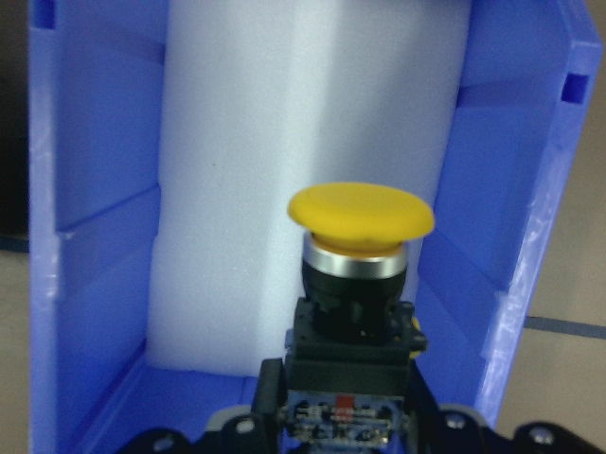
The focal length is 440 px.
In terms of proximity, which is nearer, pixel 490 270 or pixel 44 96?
pixel 44 96

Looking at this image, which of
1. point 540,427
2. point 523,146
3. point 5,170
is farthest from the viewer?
point 5,170

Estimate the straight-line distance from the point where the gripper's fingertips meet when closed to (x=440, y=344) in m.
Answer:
0.102

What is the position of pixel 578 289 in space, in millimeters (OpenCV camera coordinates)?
(200, 46, 321)

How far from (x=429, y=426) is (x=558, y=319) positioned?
0.268 metres

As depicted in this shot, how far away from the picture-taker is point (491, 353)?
0.187 meters

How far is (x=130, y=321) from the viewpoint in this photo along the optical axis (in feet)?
0.879

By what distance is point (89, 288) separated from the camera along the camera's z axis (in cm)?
20.7

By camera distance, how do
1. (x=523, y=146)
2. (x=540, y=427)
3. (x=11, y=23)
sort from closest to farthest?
1. (x=540, y=427)
2. (x=523, y=146)
3. (x=11, y=23)

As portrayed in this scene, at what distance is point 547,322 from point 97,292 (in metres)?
0.308

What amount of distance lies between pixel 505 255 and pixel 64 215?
0.184 m

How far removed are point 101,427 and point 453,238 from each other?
22.1 centimetres

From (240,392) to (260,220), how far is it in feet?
0.388

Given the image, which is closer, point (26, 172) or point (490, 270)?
point (490, 270)

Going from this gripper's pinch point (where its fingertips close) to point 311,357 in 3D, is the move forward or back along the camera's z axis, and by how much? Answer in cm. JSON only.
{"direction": "back", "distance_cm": 3.6}

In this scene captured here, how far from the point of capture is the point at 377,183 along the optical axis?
0.275m

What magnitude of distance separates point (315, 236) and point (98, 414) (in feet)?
0.612

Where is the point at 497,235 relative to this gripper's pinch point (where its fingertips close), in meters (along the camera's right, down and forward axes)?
(0.074, -0.054, 0.035)

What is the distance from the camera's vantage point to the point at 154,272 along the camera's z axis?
0.953 feet

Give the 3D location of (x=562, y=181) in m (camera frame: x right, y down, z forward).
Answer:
(0.099, -0.018, 0.168)

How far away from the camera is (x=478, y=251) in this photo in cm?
21.2

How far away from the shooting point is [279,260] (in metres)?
0.289

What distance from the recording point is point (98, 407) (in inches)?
9.40

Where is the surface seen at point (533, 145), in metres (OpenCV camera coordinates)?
(0.091, -0.033, 0.176)

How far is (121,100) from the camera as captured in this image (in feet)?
0.698

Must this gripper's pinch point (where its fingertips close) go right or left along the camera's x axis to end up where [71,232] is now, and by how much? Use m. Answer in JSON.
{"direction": "left", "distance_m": 0.109}

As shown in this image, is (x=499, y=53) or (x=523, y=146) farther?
(x=499, y=53)
